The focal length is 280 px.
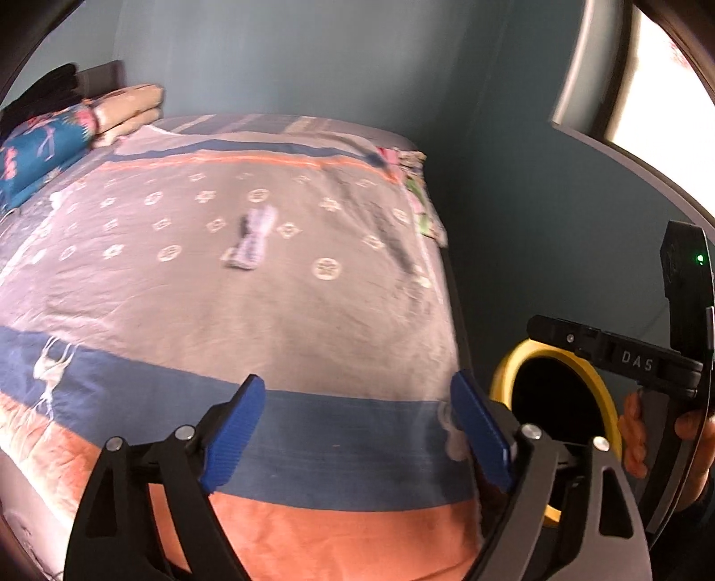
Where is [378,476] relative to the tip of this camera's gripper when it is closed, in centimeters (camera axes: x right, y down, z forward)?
(2.1, 13.9, 10.7)

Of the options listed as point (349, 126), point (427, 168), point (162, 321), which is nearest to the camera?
point (162, 321)

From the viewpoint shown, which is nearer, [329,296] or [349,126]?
[329,296]

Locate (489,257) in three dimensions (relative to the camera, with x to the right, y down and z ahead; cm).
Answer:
(52.3, -18.4, 99.1)

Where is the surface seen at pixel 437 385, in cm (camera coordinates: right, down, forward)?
(10.0, 10.2, 32.4)

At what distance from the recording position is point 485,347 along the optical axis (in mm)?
899

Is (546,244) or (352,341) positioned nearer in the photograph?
(352,341)

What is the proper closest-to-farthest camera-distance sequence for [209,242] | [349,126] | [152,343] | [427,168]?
[152,343]
[209,242]
[349,126]
[427,168]

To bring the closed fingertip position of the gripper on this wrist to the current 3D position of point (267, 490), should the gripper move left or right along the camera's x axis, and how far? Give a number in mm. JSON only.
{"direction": "left", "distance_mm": 85}

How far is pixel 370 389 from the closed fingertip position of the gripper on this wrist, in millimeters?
188

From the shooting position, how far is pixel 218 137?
2.277 feet

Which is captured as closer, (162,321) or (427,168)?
(162,321)

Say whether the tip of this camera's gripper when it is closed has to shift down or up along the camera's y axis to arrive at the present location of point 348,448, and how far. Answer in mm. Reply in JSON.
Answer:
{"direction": "down", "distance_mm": 114}

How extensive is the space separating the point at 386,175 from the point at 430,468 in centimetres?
70.2

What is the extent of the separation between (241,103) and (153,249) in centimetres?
149.7

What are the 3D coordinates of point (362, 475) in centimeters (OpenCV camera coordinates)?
(0.5, 17.1, 23.6)

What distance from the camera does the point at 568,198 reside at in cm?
55.3

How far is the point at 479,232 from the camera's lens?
110.6 centimetres

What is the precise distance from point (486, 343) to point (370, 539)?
2.740ft

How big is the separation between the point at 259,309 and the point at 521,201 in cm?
90.8

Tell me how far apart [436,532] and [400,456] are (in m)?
0.100

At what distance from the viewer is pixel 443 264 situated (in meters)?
1.352

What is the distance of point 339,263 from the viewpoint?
45.2cm

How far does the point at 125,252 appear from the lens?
0.378 metres

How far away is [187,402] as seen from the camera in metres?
0.248

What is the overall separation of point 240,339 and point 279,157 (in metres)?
0.581

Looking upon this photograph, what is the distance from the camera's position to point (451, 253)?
1.391 meters
